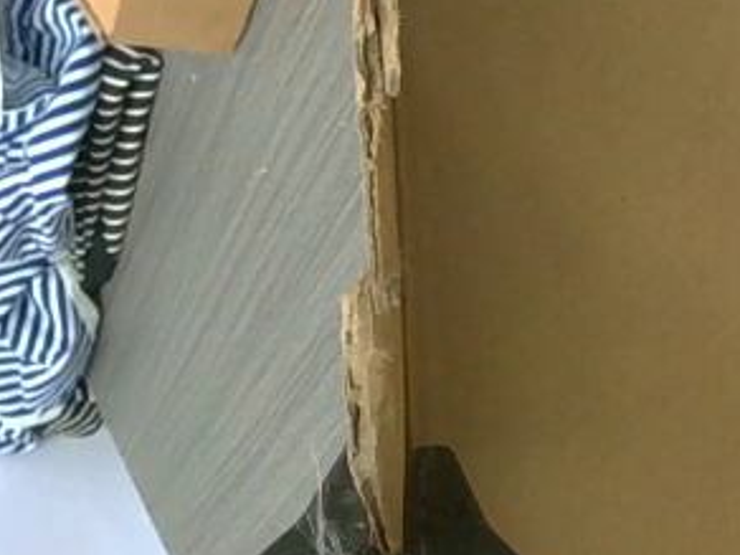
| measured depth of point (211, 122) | 50 centimeters |
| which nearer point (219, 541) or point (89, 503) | point (219, 541) |
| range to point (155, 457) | 62 centimeters |
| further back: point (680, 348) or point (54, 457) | point (54, 457) |
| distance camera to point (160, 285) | 58 centimeters |
